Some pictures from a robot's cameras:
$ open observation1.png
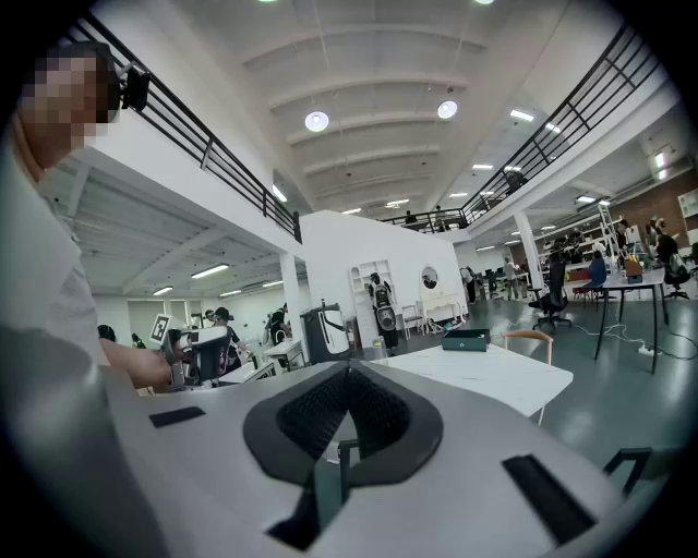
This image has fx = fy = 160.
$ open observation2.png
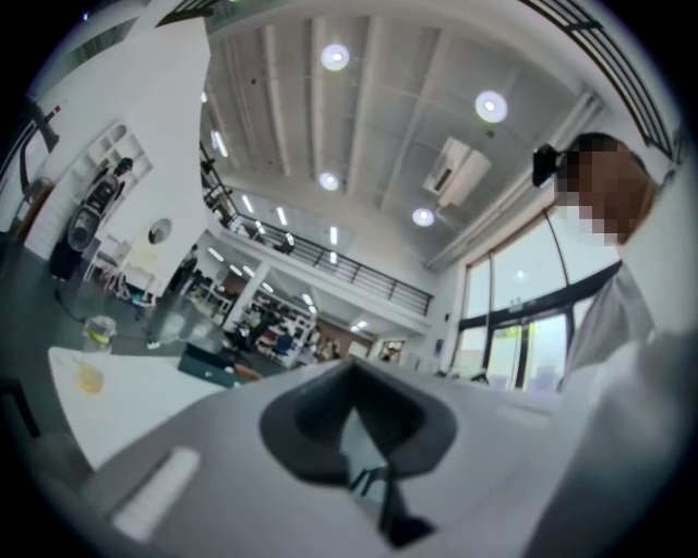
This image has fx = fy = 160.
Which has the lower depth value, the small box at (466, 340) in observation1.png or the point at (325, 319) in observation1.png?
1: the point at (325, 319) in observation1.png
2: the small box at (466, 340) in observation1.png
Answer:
2
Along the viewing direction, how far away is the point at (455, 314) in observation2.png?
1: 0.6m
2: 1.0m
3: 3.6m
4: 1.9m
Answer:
3
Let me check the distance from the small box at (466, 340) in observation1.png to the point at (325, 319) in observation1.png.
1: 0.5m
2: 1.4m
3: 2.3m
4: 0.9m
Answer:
3
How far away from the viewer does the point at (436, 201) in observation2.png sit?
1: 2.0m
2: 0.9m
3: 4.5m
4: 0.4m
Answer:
3
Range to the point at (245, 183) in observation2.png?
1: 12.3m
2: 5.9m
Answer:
2
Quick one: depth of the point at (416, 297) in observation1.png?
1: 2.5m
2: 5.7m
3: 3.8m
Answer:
3
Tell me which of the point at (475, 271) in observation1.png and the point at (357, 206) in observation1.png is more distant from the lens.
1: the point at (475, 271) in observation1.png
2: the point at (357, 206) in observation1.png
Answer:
2
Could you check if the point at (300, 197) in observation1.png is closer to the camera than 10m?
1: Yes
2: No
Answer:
1
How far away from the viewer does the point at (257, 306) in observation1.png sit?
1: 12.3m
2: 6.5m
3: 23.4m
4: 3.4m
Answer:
2
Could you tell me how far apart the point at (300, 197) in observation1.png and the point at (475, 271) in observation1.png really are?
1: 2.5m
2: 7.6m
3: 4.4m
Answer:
2
